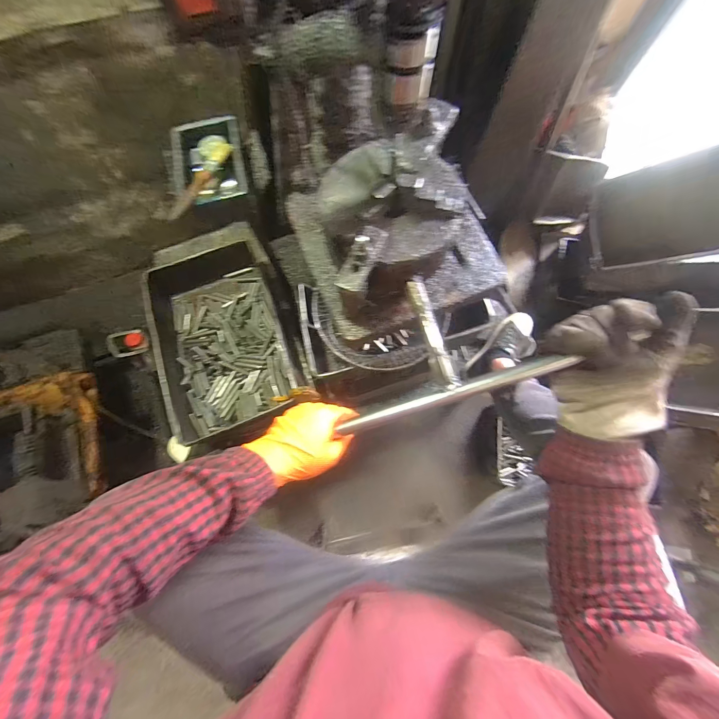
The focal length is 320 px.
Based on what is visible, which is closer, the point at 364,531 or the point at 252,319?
the point at 252,319

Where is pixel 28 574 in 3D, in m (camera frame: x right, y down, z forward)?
(-0.230, 0.149, 0.220)

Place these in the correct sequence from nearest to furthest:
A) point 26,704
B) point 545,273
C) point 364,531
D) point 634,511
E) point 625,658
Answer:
point 26,704, point 625,658, point 634,511, point 364,531, point 545,273

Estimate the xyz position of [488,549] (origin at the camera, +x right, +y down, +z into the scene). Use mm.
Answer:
(202, 296, 495)

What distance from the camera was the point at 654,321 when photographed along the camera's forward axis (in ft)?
1.021

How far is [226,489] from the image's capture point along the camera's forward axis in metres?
0.325

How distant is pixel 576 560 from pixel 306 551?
0.363 meters

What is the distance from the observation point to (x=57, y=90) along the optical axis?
0.904 m

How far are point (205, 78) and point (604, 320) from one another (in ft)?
3.992

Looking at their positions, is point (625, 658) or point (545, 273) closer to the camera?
point (625, 658)

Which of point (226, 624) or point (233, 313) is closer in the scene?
point (226, 624)

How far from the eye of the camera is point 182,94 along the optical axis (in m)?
0.977

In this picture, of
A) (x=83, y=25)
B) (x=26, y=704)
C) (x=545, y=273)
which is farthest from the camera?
(x=545, y=273)

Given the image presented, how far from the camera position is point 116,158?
1098 mm

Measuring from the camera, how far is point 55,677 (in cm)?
17.2

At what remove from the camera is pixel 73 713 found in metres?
0.166

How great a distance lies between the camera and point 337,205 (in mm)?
427

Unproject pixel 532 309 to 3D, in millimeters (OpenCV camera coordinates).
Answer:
(891, -256, 1635)

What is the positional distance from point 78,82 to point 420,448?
1543 mm

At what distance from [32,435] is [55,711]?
93.4 cm

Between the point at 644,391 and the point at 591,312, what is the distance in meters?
0.100

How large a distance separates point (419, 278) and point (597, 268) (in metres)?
1.161

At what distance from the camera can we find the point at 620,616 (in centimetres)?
31.2
